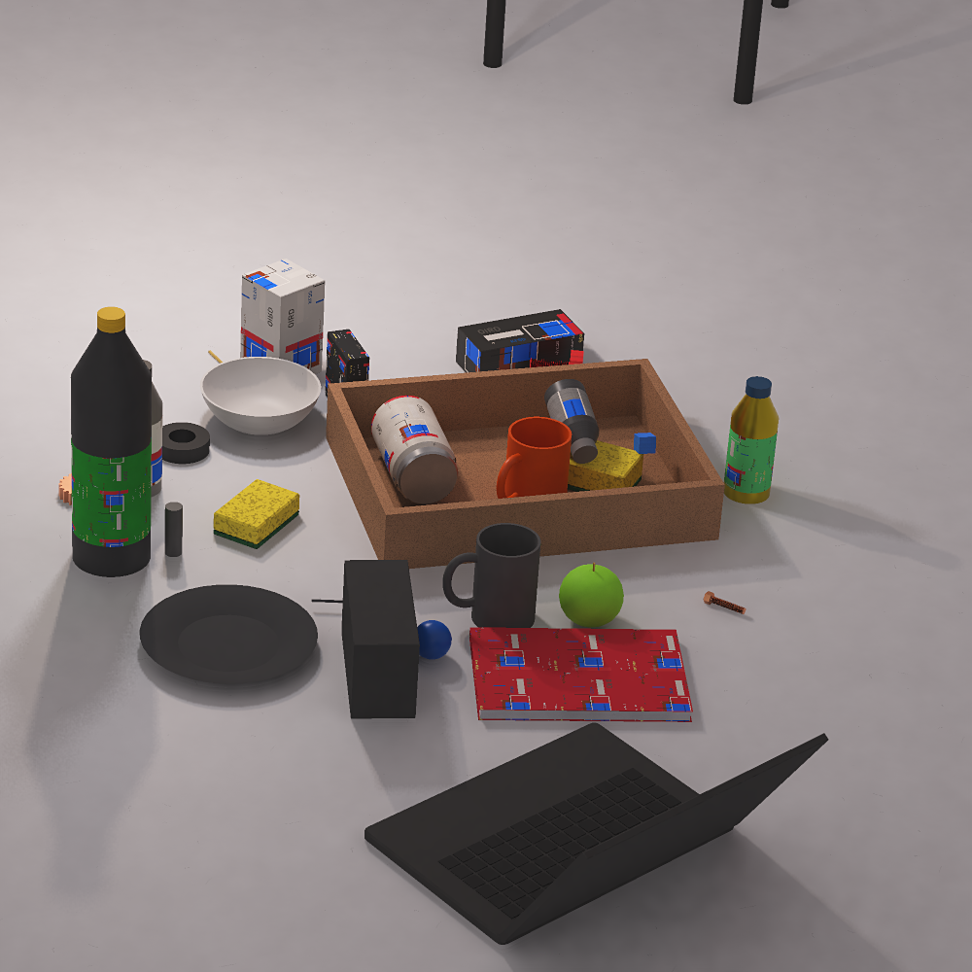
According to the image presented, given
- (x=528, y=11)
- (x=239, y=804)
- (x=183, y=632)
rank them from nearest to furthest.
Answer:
(x=239, y=804), (x=183, y=632), (x=528, y=11)

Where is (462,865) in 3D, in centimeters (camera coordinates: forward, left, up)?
(324.6, 2.3, -37.4)

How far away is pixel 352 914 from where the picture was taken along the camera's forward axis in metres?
3.192

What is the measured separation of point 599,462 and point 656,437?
128mm

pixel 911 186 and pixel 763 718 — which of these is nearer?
pixel 763 718

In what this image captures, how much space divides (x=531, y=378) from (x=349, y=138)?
82.9 centimetres

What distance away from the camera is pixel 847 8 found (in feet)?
17.042

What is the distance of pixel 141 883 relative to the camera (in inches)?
126.54

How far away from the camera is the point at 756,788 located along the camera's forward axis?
3204 mm

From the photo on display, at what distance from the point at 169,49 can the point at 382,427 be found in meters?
1.240

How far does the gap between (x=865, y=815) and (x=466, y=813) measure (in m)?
0.413

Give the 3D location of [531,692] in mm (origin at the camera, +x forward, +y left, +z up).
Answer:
(3506, -48, -220)

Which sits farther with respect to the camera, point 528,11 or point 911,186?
point 528,11

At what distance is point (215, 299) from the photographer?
4.246m

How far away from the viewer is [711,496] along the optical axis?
378.2 cm

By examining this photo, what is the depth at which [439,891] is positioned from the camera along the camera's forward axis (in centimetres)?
321.4

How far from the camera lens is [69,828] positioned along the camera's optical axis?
129.19 inches
